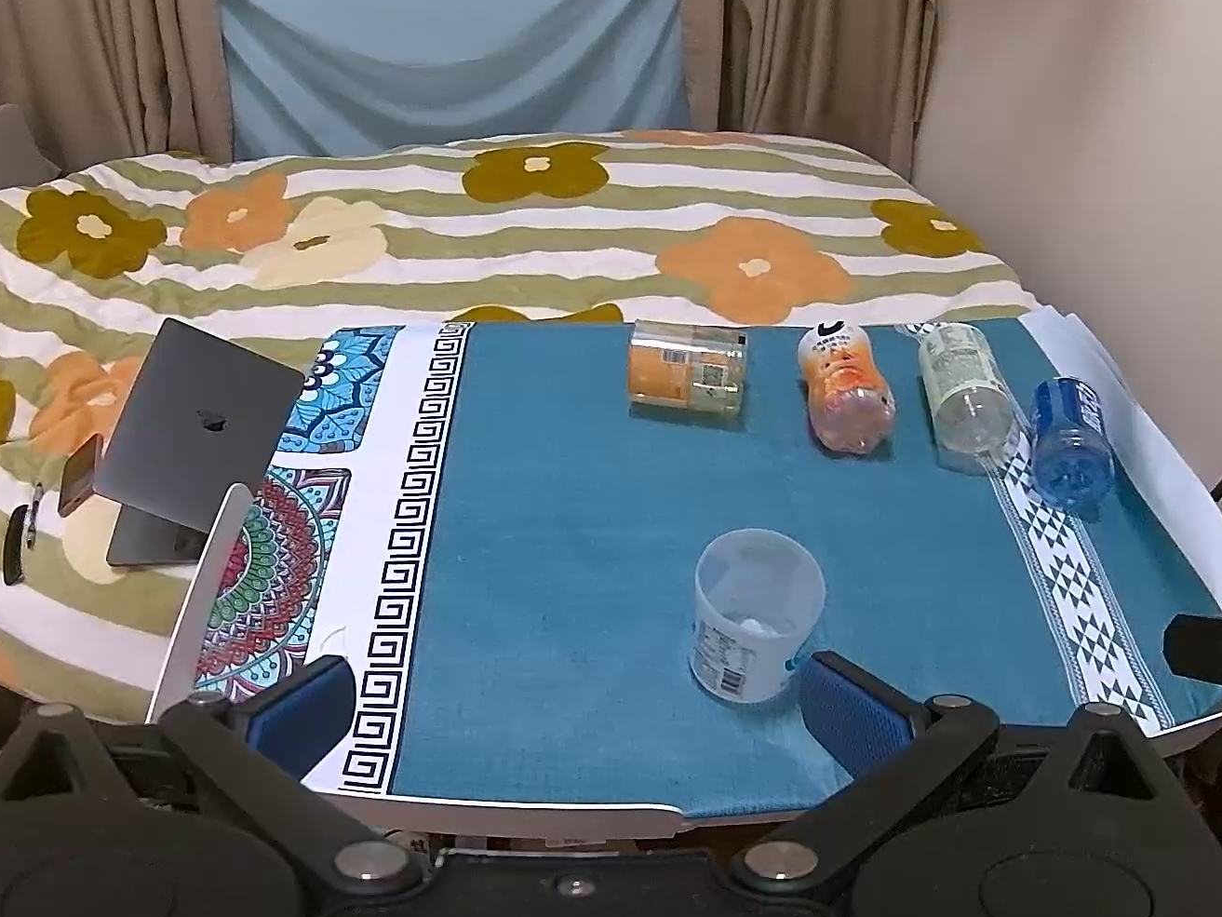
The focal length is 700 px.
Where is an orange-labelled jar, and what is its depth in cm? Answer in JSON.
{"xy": [690, 370], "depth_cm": 46.1}
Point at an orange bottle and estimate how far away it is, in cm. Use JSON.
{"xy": [848, 397], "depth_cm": 43.3}
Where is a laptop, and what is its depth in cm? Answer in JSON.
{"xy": [194, 442], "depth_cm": 68.2}
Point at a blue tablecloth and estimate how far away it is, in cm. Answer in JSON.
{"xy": [590, 529], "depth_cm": 43.4}
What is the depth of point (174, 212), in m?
1.160
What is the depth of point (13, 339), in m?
0.823
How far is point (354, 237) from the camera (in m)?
1.057
